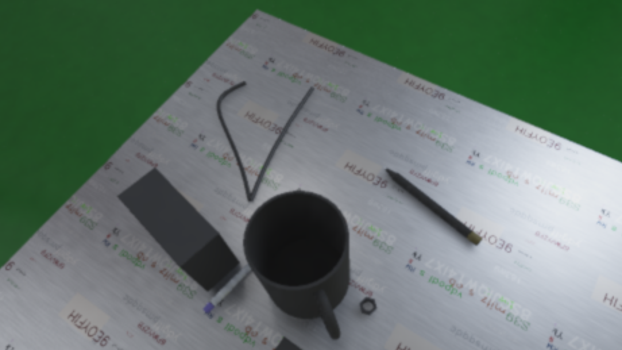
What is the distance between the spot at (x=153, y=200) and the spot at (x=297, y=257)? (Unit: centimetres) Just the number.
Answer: 16.0
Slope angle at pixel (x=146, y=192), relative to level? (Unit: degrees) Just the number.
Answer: 0
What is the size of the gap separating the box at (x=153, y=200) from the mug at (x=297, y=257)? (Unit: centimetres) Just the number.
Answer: 3.2
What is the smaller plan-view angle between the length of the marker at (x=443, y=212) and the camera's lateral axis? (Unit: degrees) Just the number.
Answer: 46
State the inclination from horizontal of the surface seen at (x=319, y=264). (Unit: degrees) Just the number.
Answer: 0
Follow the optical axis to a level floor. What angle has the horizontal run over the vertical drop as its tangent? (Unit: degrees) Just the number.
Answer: 31
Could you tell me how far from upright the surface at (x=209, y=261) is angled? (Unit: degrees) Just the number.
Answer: 0
